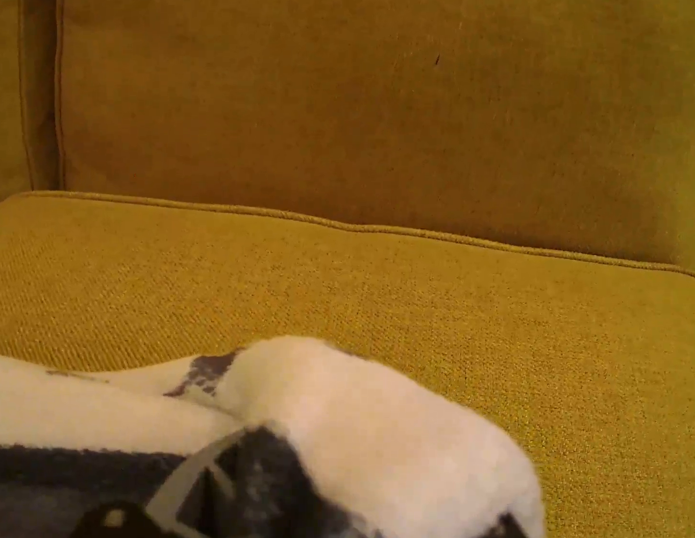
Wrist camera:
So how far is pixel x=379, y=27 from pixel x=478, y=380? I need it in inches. about 9.1 inches
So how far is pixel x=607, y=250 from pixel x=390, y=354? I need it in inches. about 8.0 inches
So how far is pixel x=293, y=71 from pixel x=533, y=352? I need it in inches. about 9.3 inches
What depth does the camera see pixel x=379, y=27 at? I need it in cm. about 30.9 centimeters
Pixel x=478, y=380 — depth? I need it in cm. about 24.0 centimeters
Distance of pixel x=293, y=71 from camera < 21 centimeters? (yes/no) no
